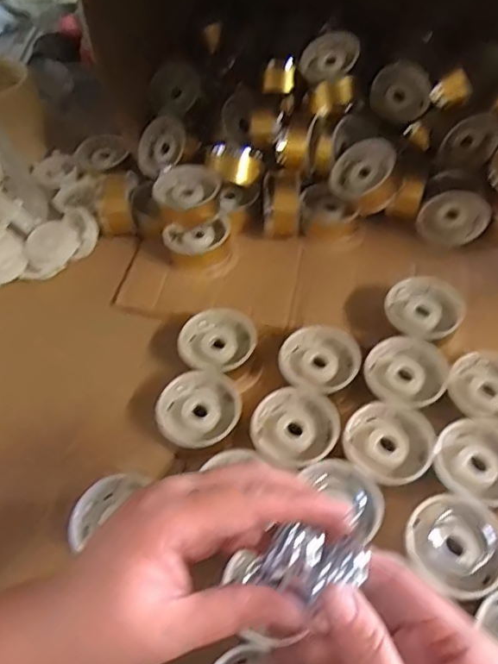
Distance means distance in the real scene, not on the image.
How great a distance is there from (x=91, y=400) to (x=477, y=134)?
0.482 meters

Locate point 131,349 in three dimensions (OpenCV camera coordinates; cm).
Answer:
(-11.3, 1.7, 52.7)

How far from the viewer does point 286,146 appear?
58.0 centimetres

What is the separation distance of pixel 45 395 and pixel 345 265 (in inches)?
12.62

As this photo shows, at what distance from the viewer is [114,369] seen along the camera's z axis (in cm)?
51.5

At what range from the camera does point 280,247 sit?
58.6 centimetres

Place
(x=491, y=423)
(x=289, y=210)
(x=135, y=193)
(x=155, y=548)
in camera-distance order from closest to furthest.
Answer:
(x=155, y=548) < (x=491, y=423) < (x=289, y=210) < (x=135, y=193)

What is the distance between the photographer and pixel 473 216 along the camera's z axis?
0.567 meters

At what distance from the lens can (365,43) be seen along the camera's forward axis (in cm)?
72.8

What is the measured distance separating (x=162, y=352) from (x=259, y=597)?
307 millimetres

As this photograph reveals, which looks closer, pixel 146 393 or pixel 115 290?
pixel 146 393

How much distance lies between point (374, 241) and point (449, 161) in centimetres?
11.4

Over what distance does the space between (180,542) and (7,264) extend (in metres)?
0.424

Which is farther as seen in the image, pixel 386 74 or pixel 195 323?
pixel 386 74

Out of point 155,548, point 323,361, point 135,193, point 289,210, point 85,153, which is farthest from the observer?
point 85,153

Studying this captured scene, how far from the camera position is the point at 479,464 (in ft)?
1.381

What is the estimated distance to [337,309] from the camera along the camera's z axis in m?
0.541

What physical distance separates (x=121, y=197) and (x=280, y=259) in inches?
7.25

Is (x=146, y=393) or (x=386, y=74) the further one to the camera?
(x=386, y=74)

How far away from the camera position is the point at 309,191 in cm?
60.0

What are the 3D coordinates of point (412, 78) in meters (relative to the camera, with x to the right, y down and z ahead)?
(0.184, -0.285, 0.615)

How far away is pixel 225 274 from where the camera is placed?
0.574 meters

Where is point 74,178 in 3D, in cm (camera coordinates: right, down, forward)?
(-21.8, -19.3, 68.6)
